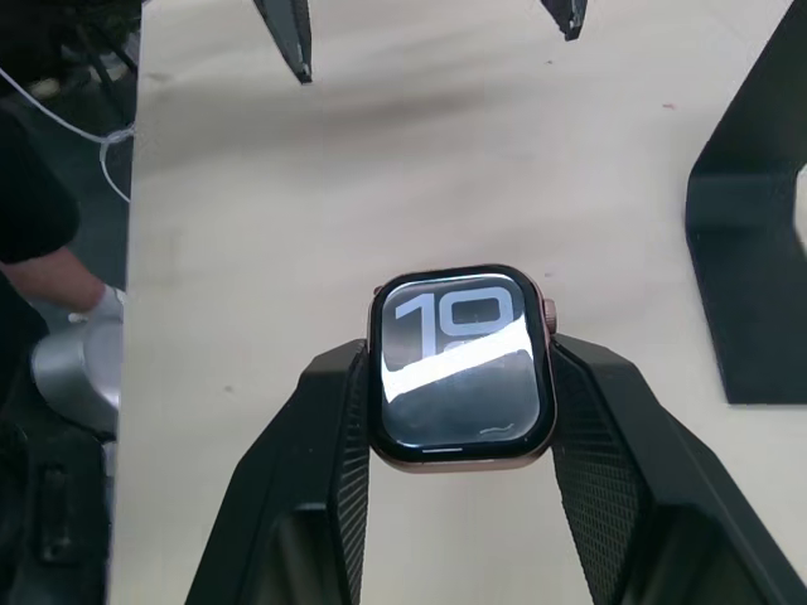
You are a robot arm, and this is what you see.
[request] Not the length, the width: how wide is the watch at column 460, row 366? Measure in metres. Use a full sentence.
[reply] The width across the watch at column 460, row 366 works out to 0.031 m.
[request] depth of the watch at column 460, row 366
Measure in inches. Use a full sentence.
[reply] Seen from the camera, the watch at column 460, row 366 lies at a depth of 3.4 in.
